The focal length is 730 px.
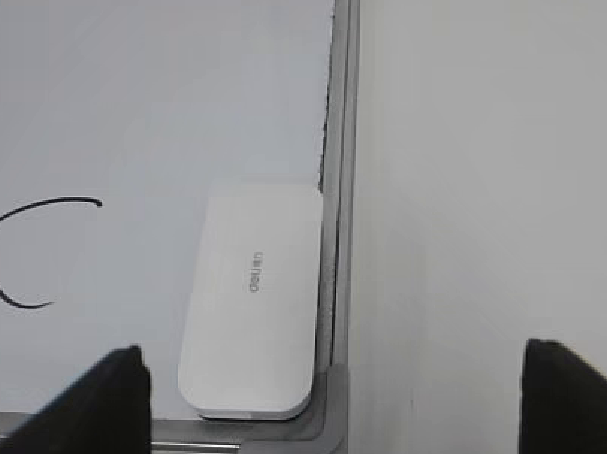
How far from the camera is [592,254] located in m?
0.391

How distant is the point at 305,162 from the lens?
0.431 m

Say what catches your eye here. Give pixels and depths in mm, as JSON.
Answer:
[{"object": "eraser", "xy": [253, 299], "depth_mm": 370}]

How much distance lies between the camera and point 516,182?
425mm

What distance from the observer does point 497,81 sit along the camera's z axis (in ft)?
1.570

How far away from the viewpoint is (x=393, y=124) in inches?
18.03

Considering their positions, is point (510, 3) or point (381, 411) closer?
point (381, 411)

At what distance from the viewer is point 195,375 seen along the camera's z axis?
1.119 ft

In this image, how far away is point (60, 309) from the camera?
0.379 metres

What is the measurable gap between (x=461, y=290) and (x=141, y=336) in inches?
6.49

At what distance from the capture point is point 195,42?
0.508m

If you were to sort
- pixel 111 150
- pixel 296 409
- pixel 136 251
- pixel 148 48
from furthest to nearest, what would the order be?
pixel 148 48 → pixel 111 150 → pixel 136 251 → pixel 296 409

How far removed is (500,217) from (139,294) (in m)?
0.201

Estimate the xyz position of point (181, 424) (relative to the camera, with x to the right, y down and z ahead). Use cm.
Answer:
(-5.5, 9.0, 33.5)

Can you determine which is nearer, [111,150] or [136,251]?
[136,251]

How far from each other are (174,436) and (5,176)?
199 mm

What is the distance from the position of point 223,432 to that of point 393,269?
0.409 ft

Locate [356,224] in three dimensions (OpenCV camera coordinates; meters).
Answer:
(0.030, -0.001, 0.410)
